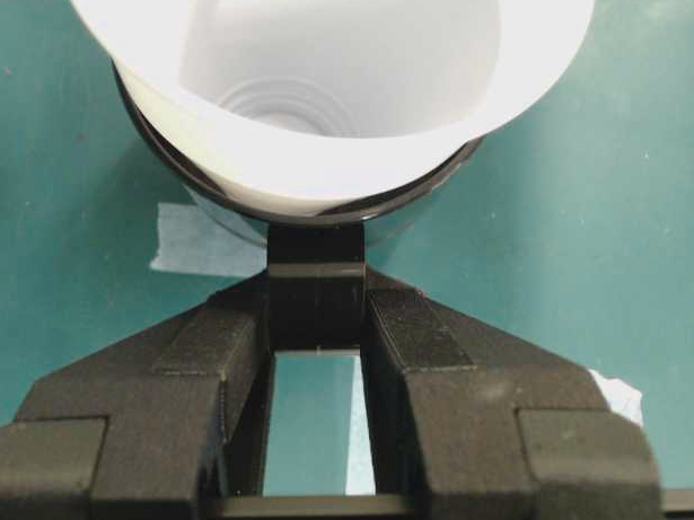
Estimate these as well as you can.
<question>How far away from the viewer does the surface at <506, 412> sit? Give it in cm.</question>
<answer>approx. 8.3 cm</answer>
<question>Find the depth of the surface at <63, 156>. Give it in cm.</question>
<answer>approx. 18.9 cm</answer>
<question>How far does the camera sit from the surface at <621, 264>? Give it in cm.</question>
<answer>approx. 19.3 cm</answer>
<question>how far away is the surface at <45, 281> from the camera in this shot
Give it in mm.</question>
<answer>approx. 184 mm</answer>
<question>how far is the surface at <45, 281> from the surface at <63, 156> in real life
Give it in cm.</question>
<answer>approx. 3.4 cm</answer>
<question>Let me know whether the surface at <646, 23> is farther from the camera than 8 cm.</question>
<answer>yes</answer>
